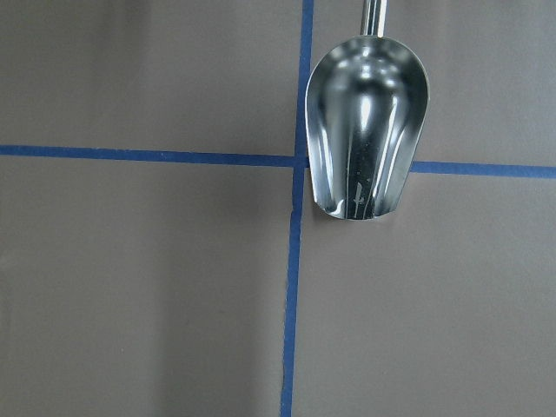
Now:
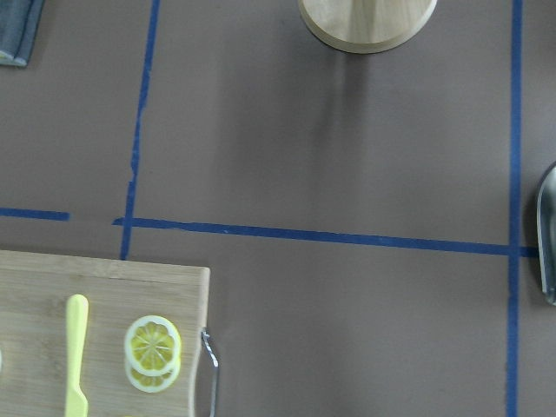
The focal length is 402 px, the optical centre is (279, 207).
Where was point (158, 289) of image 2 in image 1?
out of view
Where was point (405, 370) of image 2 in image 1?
[185, 292]
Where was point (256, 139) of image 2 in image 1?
[30, 46]
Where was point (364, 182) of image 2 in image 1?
[145, 92]
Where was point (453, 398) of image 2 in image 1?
[233, 318]
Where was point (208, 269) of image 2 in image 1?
out of view
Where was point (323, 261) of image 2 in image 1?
[102, 180]
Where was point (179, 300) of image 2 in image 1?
out of view
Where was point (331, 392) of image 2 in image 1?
[109, 319]
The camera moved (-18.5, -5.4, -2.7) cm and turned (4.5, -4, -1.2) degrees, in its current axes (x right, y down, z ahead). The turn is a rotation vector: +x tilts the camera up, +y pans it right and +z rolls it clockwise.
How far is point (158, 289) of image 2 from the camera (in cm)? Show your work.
Match in image 1: out of view, so can't triangulate
Estimated depth ≈ 41.9 cm
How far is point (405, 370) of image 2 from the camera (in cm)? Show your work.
Match in image 1: (185, 292)
Lens distortion: small
Corrected for the turn = (185, 292) rotated by (-4.5, 4, 1.2) degrees = (211, 322)
Shift in x = 211 − 405 = -194 px
Pixels from centre = 211 − 279 = -68 px
Depth = (focal length × move right − pixels from centre × move ahead) / shift = (402 × (-18.5) − (-68) × (-2.7)) / (-194) = (-7437 − 183.6) / (-194) = -7620.6 / (-194) = 39.3 cm
